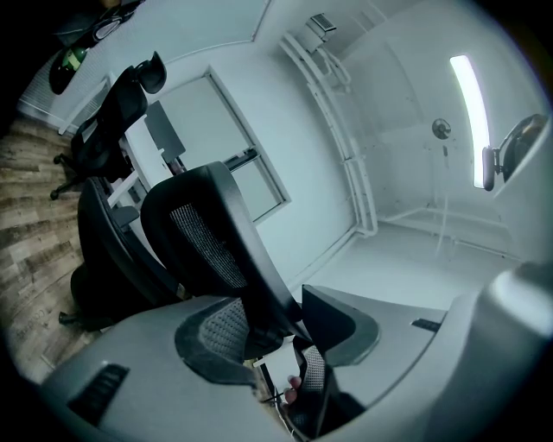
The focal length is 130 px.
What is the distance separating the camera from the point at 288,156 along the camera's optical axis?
1.587 metres

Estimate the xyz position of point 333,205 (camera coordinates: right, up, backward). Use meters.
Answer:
(0.926, 0.274, -2.025)

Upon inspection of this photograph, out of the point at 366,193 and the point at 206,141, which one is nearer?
the point at 206,141

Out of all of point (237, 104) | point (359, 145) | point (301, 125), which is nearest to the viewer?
point (237, 104)

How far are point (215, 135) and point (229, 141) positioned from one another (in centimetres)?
18.6

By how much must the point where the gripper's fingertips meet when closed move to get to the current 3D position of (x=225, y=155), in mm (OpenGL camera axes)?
(-638, 854, -1312)

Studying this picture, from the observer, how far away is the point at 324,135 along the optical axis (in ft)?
5.722

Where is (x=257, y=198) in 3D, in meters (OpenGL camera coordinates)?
(-0.259, 0.307, -1.723)

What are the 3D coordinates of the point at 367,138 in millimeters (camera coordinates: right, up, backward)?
(1520, 1405, -1717)

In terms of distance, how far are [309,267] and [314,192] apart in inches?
46.52

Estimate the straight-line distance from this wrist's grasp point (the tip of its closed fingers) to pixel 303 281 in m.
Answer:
2.146

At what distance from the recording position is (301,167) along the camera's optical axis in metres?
1.688

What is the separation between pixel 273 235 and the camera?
1.690 m

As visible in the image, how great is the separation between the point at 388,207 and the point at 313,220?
1608mm

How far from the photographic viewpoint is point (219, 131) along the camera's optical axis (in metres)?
1.330

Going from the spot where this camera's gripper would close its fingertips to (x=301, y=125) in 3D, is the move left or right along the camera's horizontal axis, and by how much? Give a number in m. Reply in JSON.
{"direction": "right", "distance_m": 0.340}

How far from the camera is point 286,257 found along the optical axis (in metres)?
1.829

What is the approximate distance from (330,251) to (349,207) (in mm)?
872

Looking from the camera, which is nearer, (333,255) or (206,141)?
(206,141)

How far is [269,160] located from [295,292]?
1.995 m

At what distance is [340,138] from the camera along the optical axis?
1546 millimetres

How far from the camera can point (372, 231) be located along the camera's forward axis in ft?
6.310

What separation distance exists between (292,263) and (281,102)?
91.17 inches

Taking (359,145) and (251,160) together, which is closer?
(251,160)

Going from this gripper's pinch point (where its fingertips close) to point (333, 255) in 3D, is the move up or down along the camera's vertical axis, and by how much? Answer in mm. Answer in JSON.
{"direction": "down", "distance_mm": 554}

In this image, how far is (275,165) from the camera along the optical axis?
1541mm

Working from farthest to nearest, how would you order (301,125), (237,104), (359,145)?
1. (359,145)
2. (301,125)
3. (237,104)
